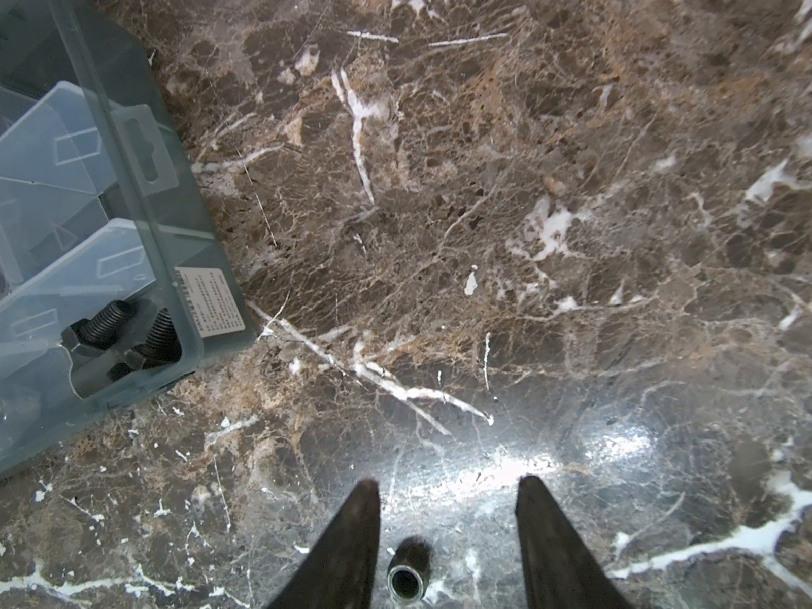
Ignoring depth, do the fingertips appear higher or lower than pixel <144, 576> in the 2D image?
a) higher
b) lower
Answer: a
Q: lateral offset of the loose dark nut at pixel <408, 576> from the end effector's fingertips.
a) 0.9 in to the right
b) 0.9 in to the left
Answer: b
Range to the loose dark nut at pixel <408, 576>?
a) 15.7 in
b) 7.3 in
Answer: b
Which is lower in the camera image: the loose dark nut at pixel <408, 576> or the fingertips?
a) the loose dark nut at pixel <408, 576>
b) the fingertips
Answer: a
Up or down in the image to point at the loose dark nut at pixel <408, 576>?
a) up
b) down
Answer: b
